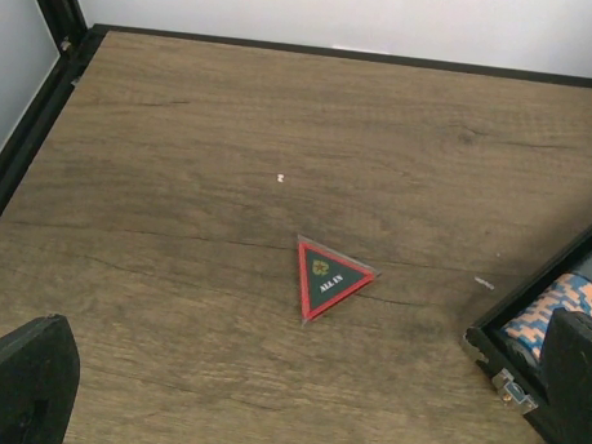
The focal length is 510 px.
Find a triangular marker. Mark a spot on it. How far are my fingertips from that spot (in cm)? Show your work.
Where the fingertips would meet: at (310, 344), depth ~ 9.5 cm
Triangular marker: at (332, 275), depth ~ 37.6 cm
Ahead = object depth - fingertip depth = 37.6 - 9.5 = 28.1 cm
Right of the fingertips ~ 1.8 cm
Down from the fingertips ~ 5.1 cm
Total distance = sqrt(ahead**2 + right**2 + down**2) = sqrt(28.1**2 + 1.8**2 + 5.1**2) = 28.6 cm
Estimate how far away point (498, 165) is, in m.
0.452
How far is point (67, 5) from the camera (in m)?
0.547
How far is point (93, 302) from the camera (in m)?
0.359
